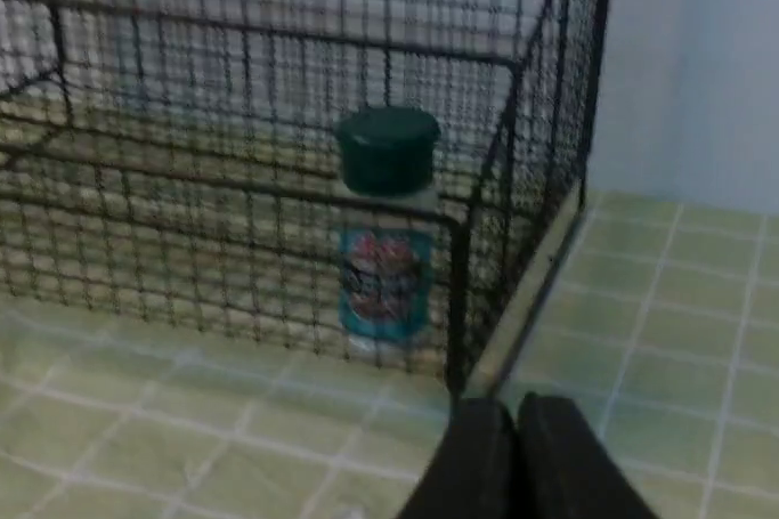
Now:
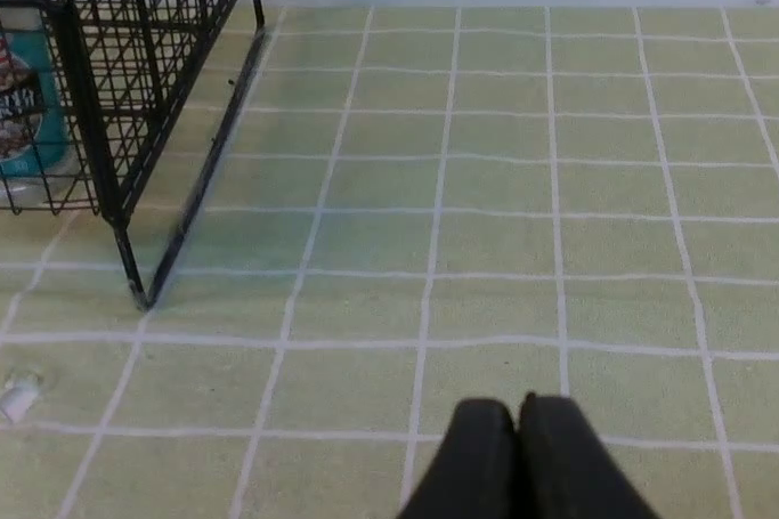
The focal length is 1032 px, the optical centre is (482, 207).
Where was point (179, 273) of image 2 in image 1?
hidden
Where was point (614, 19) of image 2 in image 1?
out of view
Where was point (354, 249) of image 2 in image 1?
[641, 441]
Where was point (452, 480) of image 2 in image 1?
on the gripper
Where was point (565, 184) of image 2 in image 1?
out of view
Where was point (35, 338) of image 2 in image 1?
[367, 468]
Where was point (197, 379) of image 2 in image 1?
out of view
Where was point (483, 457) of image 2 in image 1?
on the gripper
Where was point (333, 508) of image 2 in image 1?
out of view
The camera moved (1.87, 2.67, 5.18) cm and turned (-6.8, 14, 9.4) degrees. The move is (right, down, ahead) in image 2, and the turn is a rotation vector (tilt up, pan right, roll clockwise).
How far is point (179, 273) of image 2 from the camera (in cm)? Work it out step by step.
In image 1: hidden, so can't triangulate
Depth: about 38.2 cm
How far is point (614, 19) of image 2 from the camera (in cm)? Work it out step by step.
In image 1: out of view, so can't triangulate
Depth: about 55.6 cm
